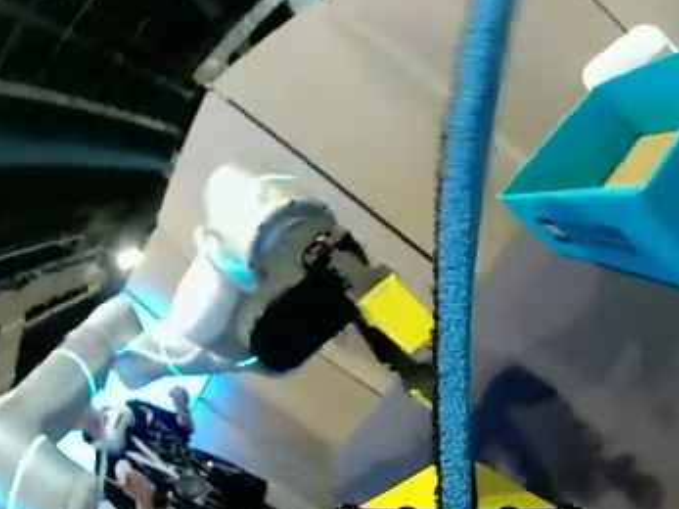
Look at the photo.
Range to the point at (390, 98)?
167.9 cm
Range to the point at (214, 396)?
200.3 cm
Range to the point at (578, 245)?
49.1 cm
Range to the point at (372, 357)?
188.5 cm
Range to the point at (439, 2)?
156.7 cm
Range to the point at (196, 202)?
187.0 cm
